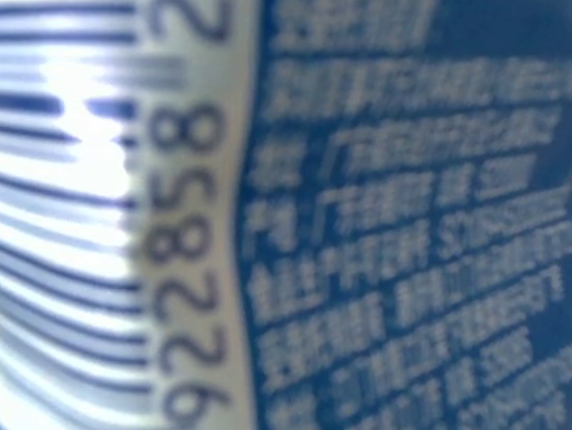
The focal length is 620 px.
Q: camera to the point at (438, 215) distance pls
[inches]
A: 1.9 inches or so.
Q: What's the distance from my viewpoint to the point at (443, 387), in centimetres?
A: I'd estimate 5.0 centimetres.
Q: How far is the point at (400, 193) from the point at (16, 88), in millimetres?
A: About 28 millimetres apart.
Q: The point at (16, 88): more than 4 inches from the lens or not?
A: no
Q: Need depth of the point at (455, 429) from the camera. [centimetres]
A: Depth: 5.1 centimetres.
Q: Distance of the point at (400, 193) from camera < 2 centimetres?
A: no
